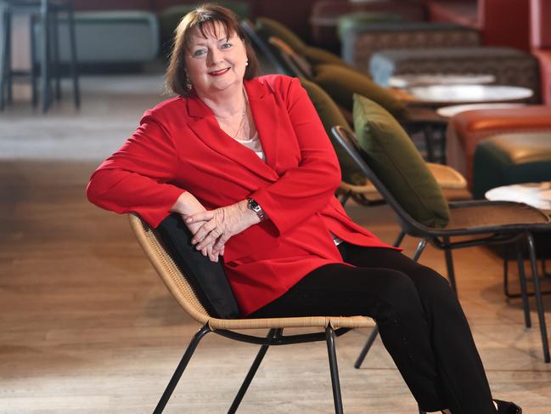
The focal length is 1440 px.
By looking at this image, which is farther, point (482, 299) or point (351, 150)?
point (482, 299)

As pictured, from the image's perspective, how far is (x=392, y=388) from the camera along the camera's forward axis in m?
4.43

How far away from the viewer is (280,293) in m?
3.50

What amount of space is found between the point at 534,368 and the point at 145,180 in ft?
5.54

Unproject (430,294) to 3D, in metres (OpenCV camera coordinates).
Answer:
(0.36, 0.20, 3.37)

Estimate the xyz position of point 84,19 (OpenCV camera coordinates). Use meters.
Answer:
(-2.26, -2.22, 17.04)

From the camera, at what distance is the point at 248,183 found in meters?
3.64

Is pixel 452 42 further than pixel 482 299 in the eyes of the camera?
Yes

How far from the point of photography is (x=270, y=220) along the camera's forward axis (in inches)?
142

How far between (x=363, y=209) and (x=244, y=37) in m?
4.14

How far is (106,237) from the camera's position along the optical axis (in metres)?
7.12

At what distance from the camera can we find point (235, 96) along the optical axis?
12.4ft

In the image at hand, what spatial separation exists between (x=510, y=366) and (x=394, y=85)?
16.2 feet

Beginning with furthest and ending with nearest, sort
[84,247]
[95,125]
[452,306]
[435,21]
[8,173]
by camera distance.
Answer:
[435,21] > [95,125] > [8,173] > [84,247] > [452,306]

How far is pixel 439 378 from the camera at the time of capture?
11.0 feet

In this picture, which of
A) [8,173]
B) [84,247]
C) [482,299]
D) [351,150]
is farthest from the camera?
[8,173]

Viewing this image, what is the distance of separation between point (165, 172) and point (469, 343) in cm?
88

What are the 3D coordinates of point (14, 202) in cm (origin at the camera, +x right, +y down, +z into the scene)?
(-149, -2, 822)

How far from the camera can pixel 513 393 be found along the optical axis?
434 centimetres

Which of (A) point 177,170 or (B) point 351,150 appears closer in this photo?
(A) point 177,170

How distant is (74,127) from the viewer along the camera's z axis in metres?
12.0

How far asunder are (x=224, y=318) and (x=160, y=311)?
2027 mm

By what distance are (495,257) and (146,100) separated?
8.06 metres
